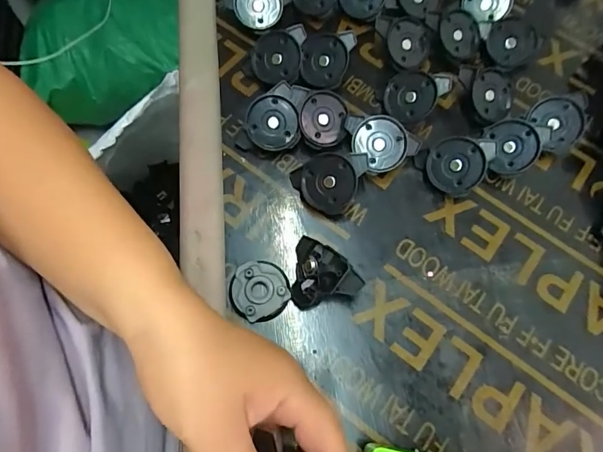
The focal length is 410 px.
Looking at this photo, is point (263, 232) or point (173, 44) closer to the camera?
point (263, 232)

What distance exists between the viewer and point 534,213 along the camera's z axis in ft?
1.059

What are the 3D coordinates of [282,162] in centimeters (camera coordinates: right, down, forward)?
(-1.5, -5.1, 33.0)

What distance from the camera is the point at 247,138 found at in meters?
0.326

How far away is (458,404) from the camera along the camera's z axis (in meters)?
0.274

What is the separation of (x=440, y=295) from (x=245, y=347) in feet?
0.508

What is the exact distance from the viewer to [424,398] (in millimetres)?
274

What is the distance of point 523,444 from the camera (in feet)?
0.866

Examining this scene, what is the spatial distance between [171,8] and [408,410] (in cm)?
98.2

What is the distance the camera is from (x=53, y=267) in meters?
0.247

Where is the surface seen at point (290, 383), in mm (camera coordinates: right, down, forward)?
(-5, 81, 214)

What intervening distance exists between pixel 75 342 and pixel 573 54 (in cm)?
47.5

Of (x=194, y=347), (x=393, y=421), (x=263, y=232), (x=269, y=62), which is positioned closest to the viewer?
(x=194, y=347)

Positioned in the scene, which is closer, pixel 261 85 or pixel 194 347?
pixel 194 347

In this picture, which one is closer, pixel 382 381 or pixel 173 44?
pixel 382 381

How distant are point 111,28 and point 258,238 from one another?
913 mm

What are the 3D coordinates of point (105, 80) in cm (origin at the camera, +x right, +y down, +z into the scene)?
(-48.9, -36.2, 102.4)

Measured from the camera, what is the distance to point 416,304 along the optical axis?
295 mm

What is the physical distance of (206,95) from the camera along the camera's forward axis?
0.329m

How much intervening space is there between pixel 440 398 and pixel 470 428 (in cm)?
2.5

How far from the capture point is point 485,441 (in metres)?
0.265

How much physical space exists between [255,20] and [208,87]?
8.6cm

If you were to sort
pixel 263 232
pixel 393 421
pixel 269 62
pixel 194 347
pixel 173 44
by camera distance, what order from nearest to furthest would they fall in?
pixel 194 347 < pixel 393 421 < pixel 263 232 < pixel 269 62 < pixel 173 44
